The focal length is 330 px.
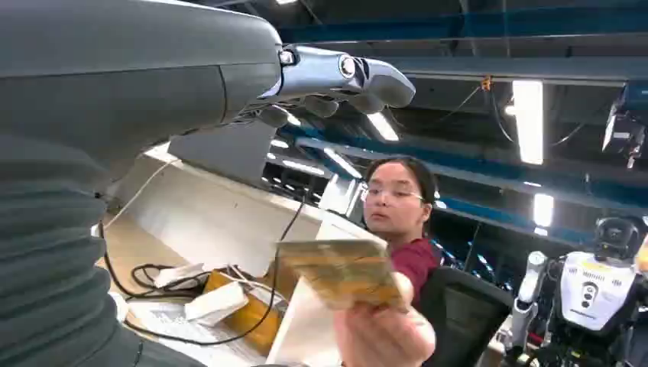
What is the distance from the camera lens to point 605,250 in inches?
67.03

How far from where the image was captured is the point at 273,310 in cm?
52.1

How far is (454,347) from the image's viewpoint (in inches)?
33.57
